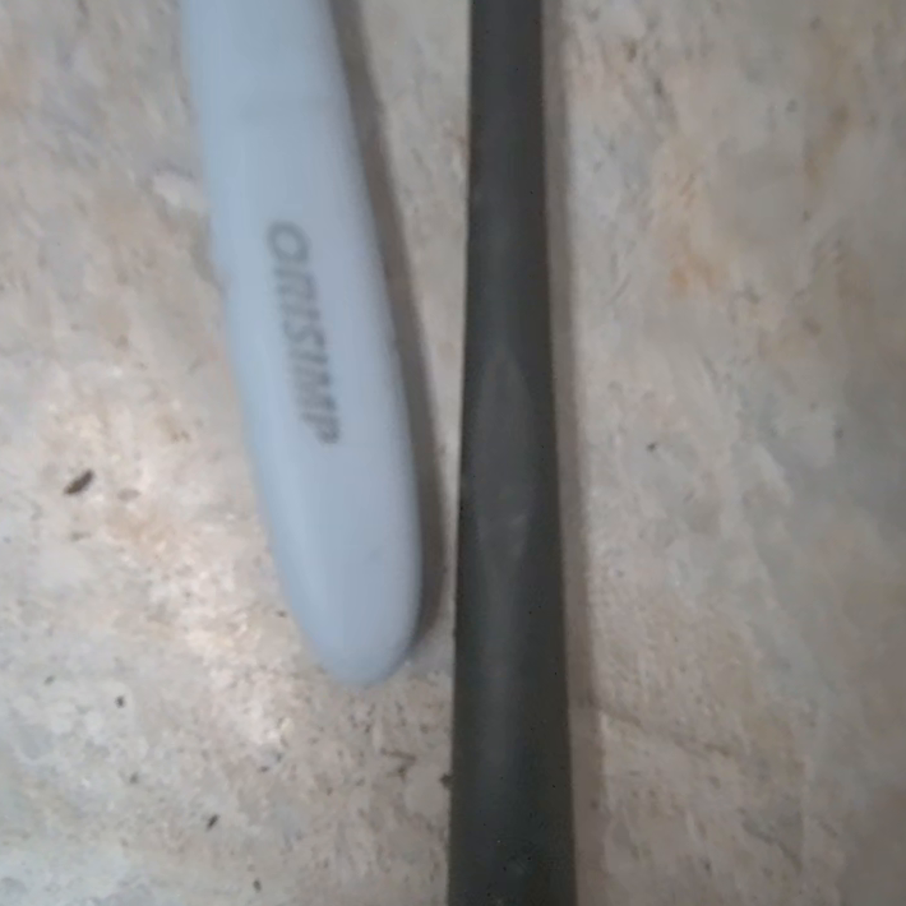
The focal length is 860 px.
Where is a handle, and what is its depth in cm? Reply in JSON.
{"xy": [280, 146], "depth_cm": 8.1}
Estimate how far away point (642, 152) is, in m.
0.084
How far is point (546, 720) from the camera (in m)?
0.086
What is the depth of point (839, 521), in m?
0.090
